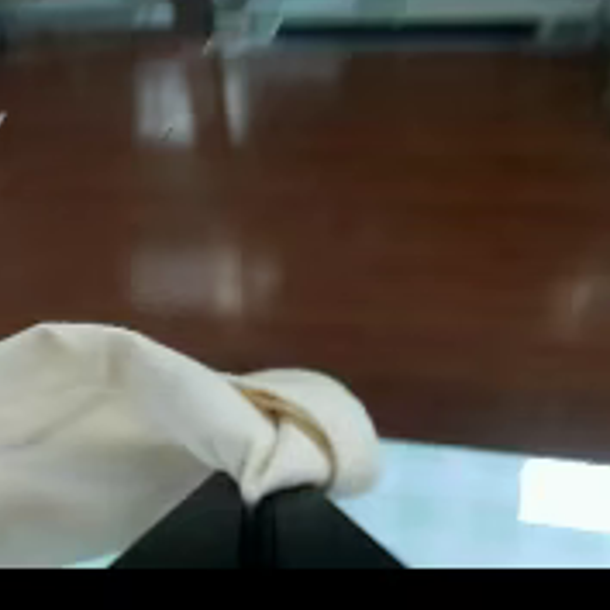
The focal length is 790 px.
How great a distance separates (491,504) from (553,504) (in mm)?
57

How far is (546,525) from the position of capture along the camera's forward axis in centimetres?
75.3

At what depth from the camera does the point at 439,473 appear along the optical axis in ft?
2.603

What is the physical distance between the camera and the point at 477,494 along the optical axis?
77.7cm

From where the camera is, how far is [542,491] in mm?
777

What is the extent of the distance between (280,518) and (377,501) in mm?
646

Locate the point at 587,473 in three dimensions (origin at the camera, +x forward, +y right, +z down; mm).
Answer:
(787, 273, 164)

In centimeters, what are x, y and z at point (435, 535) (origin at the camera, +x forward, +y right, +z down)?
(75.1, 12.3, 21.8)

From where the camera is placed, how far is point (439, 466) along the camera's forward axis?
0.799 m

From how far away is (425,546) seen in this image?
2.446ft

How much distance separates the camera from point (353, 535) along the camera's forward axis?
0.472ft

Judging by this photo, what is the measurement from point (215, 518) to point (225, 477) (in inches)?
1.06

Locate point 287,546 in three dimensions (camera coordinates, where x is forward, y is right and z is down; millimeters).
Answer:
(145, -3, 44)

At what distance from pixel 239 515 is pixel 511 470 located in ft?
2.236

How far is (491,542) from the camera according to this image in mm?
744

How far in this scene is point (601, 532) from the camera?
0.745 m
